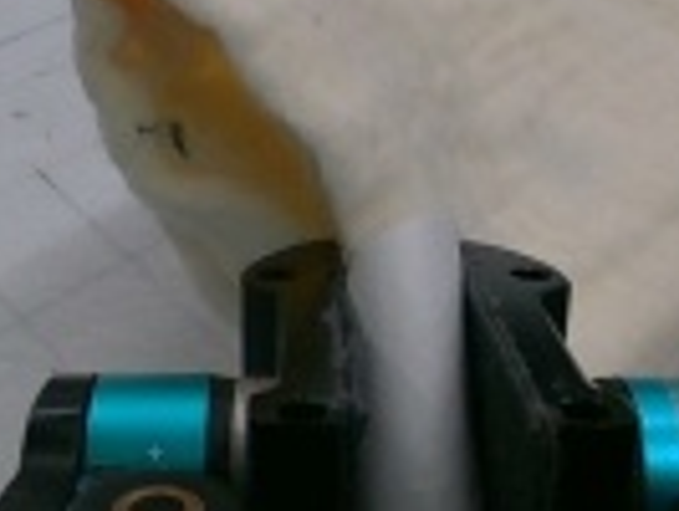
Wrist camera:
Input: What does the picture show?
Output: A black gripper with shiny teal parts has a white rod-like object between its jaws, in front of a cream-coloured, cloth-like item with an orange-brown patch.
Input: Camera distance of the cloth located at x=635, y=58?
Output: About 217 mm.
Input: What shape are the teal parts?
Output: They are cylindrical.
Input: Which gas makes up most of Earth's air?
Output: Nitrogen
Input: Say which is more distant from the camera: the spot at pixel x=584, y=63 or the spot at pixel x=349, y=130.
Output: The spot at pixel x=584, y=63.
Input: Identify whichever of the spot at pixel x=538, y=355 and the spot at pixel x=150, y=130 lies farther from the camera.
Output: The spot at pixel x=150, y=130.
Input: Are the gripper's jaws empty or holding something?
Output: Holding something
